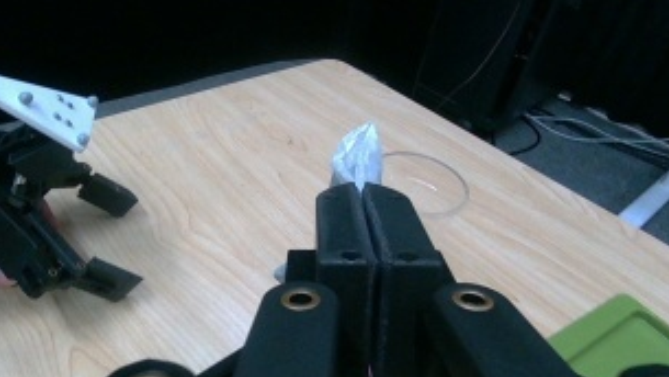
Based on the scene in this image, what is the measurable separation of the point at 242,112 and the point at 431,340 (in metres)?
0.497

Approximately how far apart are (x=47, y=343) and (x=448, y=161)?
16.13 inches

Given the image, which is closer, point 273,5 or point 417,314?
point 417,314

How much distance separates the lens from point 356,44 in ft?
5.013

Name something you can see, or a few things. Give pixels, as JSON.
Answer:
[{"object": "clear wrapper", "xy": [356, 158]}]

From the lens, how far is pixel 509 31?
148.5cm

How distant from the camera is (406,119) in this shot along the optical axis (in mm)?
589

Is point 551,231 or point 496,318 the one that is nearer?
point 496,318

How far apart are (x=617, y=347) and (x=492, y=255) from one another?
219 mm

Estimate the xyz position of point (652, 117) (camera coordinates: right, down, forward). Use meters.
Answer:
(1.261, -0.282, 1.958)

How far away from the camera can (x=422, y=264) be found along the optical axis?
0.079m

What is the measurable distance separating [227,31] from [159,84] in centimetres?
25.9

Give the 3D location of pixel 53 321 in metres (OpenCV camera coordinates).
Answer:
(-0.184, 0.087, 0.300)

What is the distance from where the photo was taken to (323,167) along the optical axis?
0.483 metres

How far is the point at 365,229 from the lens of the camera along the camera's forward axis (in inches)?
3.72

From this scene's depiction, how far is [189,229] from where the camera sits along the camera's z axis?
386mm

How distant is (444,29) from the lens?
5.307 feet

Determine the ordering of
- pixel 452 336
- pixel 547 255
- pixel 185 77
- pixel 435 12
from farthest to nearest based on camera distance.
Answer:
pixel 435 12
pixel 185 77
pixel 547 255
pixel 452 336
